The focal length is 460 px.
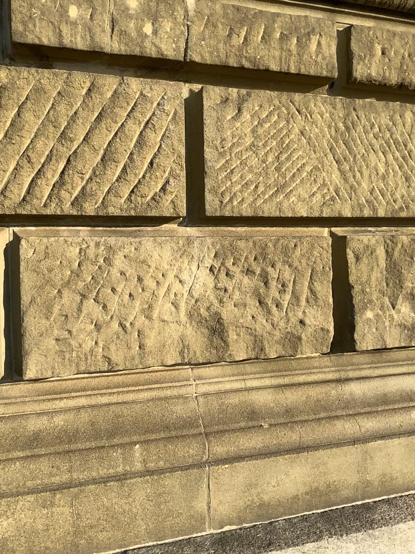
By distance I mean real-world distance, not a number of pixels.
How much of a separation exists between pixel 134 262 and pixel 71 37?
2.37ft

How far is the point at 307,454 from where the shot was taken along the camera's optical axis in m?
1.59

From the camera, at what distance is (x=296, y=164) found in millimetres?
1658

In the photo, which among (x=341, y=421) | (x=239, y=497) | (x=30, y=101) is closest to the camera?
(x=30, y=101)

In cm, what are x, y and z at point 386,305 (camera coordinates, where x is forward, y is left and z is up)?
(177, -70, -13)

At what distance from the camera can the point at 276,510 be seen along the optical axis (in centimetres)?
158

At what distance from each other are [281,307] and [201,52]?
3.02 ft

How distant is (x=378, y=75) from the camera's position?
175 cm

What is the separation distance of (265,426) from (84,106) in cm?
121

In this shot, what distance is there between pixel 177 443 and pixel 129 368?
0.95ft

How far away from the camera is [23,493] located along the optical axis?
1.35 metres

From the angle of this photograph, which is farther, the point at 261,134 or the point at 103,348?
the point at 261,134

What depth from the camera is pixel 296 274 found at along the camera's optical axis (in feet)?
5.52

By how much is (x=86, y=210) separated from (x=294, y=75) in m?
0.92

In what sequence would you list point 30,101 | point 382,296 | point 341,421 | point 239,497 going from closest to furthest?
1. point 30,101
2. point 239,497
3. point 341,421
4. point 382,296

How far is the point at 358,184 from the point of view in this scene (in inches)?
68.5

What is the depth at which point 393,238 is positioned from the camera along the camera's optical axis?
70.2 inches

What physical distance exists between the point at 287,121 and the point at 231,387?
0.98m

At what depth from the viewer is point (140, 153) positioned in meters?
1.50

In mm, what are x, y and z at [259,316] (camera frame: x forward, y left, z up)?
(1642, -189, -161)

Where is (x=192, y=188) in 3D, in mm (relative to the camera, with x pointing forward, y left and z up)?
(1551, 48, 279)

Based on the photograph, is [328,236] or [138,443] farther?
[328,236]

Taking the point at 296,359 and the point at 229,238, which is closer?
the point at 229,238
